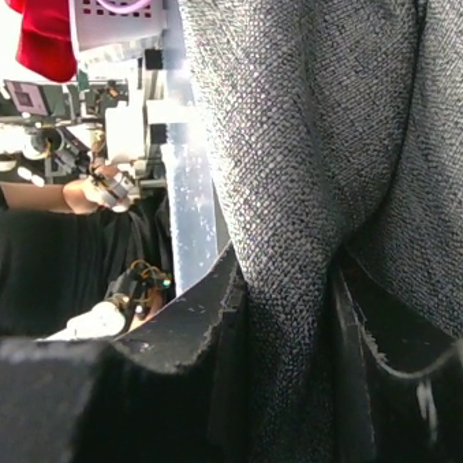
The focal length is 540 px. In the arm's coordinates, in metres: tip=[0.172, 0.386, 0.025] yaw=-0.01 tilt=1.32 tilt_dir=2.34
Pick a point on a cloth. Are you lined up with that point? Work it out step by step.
Cloth: at (459, 45)
Spot straight below the gripper: (360, 237)
Error right in the picture ~ 0.048 m
Error up in the picture ~ 0.048 m
Picture right, in the arm's axes = (cos(yaw), sin(yaw)) = (cos(-0.01), sin(-0.01)) = (1.000, -0.010)
Picture up, in the arm's axes = (-sin(yaw), cos(yaw)) = (0.010, 1.000)
Move = error right * picture right + error up * picture up = 0.048 * (1.000, -0.010) + 0.048 * (0.010, 1.000) = (0.048, 0.048) m
Target = tip + move = (0.172, 0.386) + (0.048, 0.048) = (0.220, 0.434) m
Length of the move = sqrt(0.048**2 + 0.048**2) = 0.068 m
Lined up (within 0.02 m)? 0.068 >= 0.02, so no
